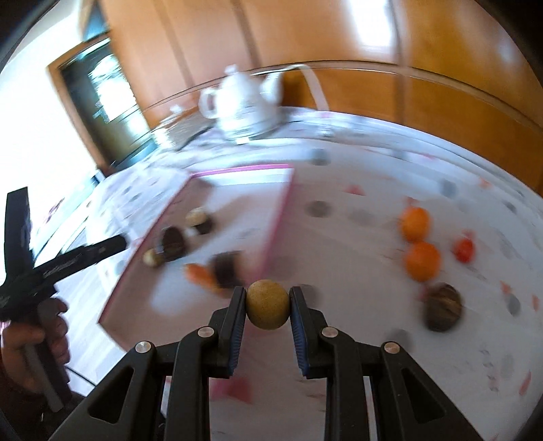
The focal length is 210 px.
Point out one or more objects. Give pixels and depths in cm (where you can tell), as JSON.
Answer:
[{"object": "round tan fruit", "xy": [268, 304], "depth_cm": 10.6}, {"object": "tray", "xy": [278, 210], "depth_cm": 22.8}, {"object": "small red fruit", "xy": [464, 250]}, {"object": "dark round fruit", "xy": [443, 307]}]

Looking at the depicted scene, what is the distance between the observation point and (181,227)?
0.30 meters

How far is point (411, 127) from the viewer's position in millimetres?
314

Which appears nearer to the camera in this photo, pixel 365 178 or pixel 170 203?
pixel 365 178

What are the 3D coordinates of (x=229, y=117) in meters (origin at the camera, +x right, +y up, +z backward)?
(-0.085, 0.273, -0.420)

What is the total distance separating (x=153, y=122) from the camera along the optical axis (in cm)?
111.3

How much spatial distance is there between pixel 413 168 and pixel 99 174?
263.3 cm

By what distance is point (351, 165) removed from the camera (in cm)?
29.7

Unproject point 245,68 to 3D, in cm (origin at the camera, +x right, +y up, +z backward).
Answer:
(-6.2, 49.3, -46.5)

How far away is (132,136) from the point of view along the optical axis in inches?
123.62

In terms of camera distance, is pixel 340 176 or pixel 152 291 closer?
pixel 152 291

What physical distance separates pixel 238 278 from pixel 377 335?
0.14m

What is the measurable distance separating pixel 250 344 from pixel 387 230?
193 mm

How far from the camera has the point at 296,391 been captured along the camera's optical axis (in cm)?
13.3

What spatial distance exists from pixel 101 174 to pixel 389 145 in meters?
2.77

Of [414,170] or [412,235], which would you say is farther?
[414,170]

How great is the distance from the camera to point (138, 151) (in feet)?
11.04

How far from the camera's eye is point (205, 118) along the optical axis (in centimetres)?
61.5
